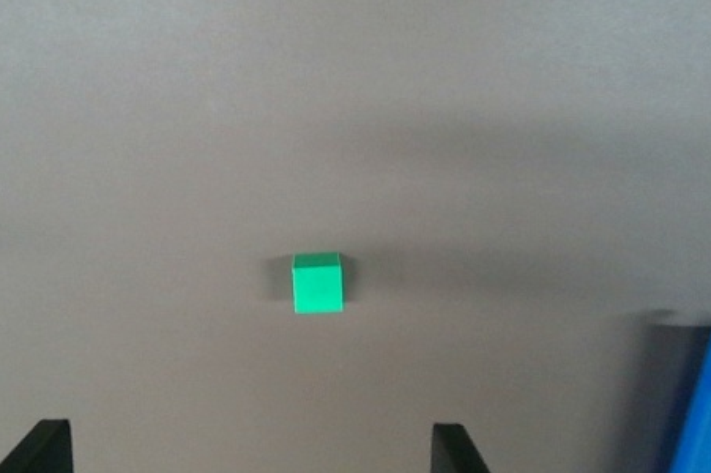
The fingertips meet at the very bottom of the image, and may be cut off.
**Question:** What is the forward (approach-axis) distance from the jaw tips to the green cube?
**Answer:** 10.0 inches

**Question:** If the gripper were to line up with the green cube, would it shift left or right?
**Answer:** Right

**Question:** Where does the green cube lie vertically with respect to the gripper's line of approach, according to the wrist camera?
**Answer:** Up: 0.5 inches

